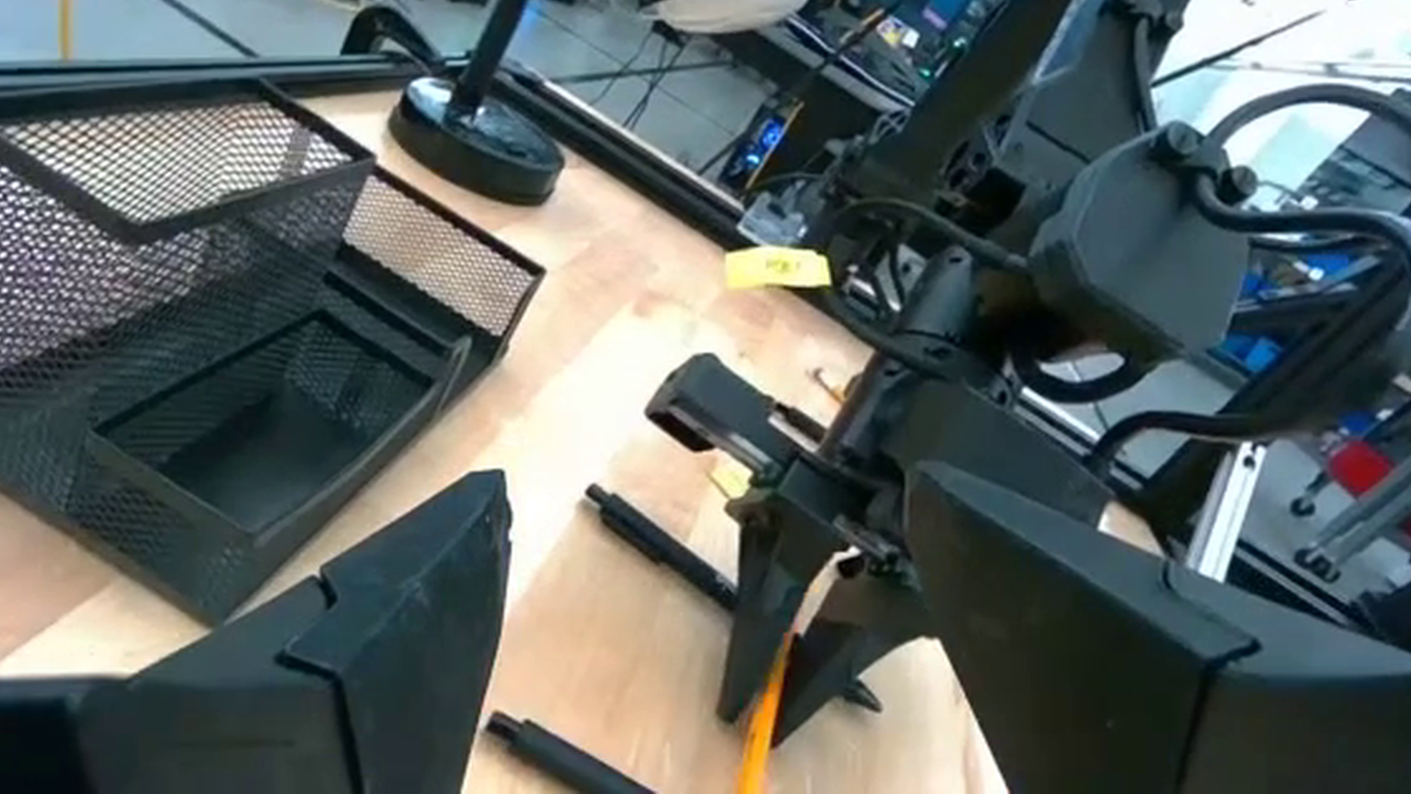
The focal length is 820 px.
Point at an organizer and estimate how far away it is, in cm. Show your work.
Pixel: (187, 349)
Edge pixels: (40, 512), (303, 109)
Apparent span = √((303 − 40)² + (512 − 109)²) = 481 px
Actual span ≈ 14.3 cm
Distance from the camera = focal length × actual span ÷ apparent span = 820 × 14.3 ÷ 481 = 24.4 cm
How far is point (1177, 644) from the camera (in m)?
0.060
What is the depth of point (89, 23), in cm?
240.6
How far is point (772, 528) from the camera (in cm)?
29.6
